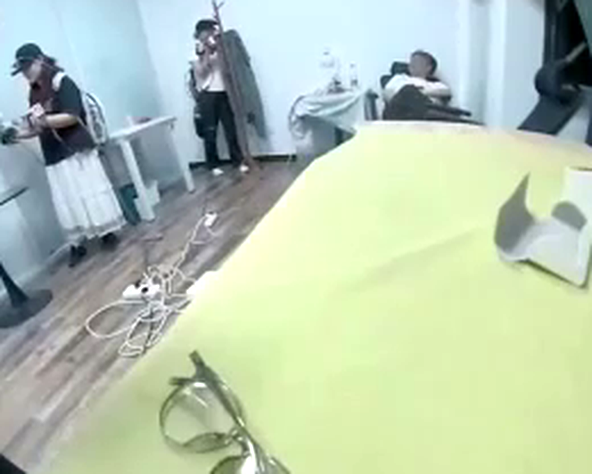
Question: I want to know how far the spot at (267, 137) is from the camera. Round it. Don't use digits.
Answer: Three hundred seventy-one centimetres

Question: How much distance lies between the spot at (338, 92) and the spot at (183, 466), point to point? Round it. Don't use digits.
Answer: Three hundred forty centimetres

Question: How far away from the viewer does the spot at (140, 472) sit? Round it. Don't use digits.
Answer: Fifteen centimetres

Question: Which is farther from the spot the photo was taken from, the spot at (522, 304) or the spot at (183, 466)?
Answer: The spot at (522, 304)

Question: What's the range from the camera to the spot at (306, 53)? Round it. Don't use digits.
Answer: Three hundred twenty-six centimetres

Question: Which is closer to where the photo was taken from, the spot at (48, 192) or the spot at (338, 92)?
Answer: The spot at (48, 192)

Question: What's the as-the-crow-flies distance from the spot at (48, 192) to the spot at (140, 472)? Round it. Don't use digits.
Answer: Two hundred ninety-one centimetres

